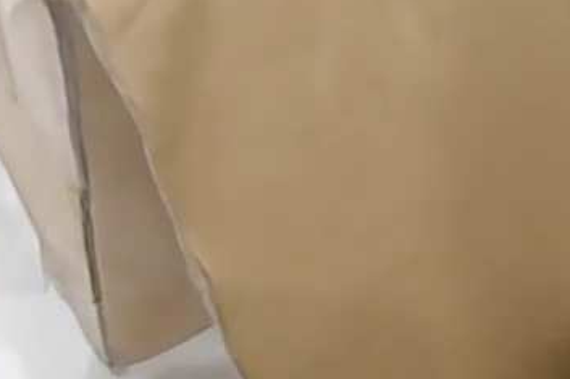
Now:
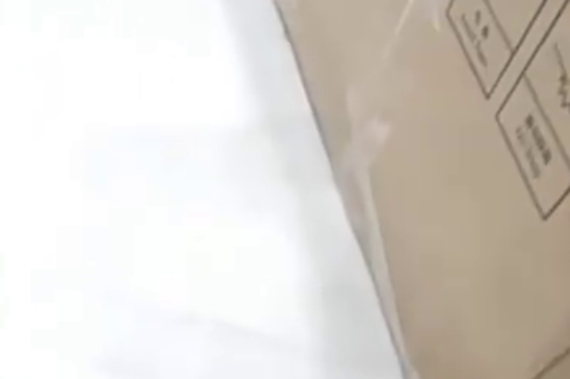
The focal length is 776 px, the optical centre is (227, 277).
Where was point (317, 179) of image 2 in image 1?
out of view
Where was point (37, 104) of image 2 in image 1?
out of view
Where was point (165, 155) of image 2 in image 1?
out of view
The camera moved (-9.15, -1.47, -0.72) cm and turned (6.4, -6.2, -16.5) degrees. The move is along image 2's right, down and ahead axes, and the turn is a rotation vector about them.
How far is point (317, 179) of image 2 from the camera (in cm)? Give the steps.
In image 1: out of view, so can't triangulate
Estimated depth ≈ 31.2 cm
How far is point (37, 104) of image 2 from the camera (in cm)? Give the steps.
In image 1: out of view, so can't triangulate
Estimated depth ≈ 31.5 cm
